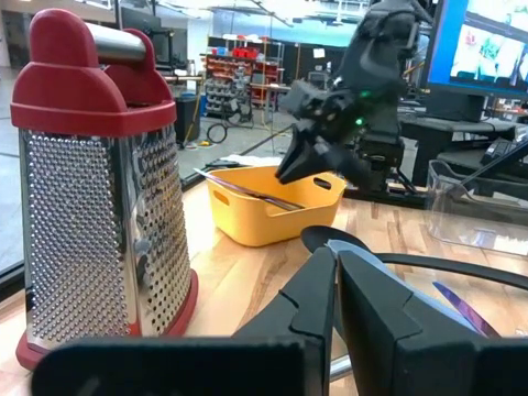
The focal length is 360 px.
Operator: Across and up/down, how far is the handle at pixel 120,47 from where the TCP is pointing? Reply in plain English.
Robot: 15.0 cm to the left and 7.3 cm up to line up with the handle at pixel 120,47.
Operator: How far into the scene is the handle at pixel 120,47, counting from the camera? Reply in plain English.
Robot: It's about 26.8 cm away.
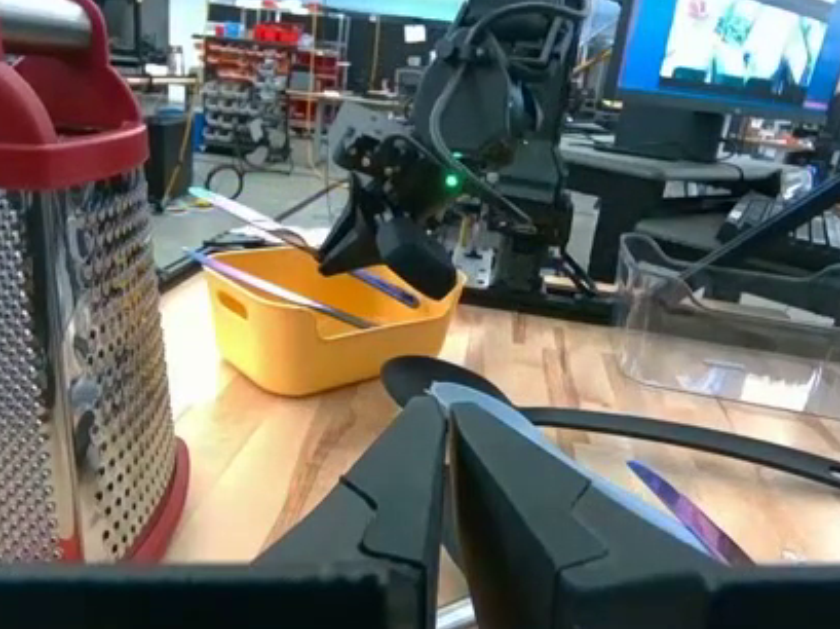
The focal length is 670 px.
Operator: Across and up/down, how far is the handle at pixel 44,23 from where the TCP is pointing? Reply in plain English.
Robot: 14.9 cm to the left and 7.3 cm up to line up with the handle at pixel 44,23.
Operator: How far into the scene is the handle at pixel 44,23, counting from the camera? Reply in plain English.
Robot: It's about 26.6 cm away.
